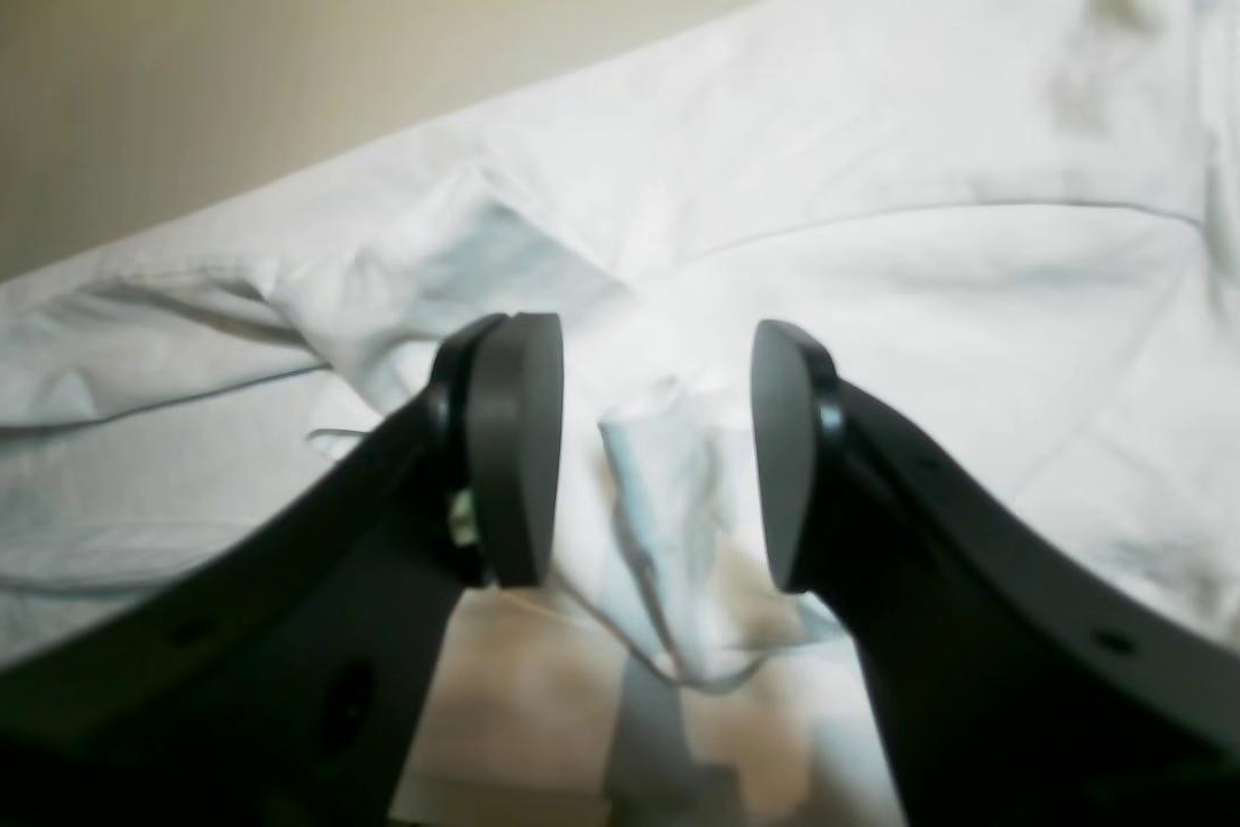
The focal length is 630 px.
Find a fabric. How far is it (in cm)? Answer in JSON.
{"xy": [1029, 191], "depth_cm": 17.6}
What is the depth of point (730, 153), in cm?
20.9
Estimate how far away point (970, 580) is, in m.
0.06
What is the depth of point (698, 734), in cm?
18.6
